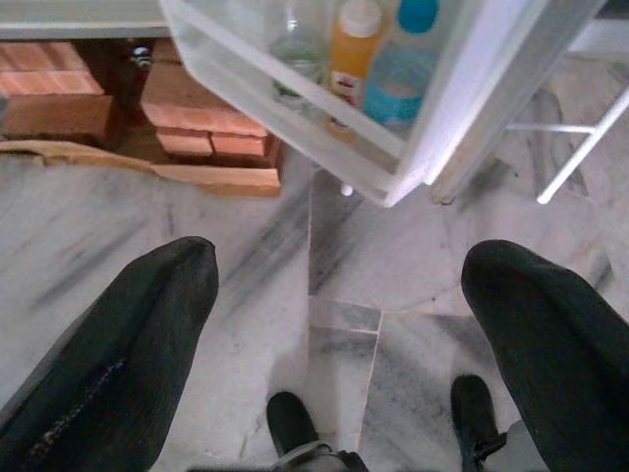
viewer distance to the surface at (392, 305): 72.2 cm
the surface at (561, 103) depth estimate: 88.8 cm
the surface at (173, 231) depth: 76.5 cm
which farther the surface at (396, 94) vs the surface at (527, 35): the surface at (396, 94)
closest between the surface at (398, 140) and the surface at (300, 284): the surface at (398, 140)
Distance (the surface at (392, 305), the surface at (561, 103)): 60.6 cm
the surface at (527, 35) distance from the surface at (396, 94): 10.5 cm
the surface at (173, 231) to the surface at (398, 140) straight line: 53.8 cm
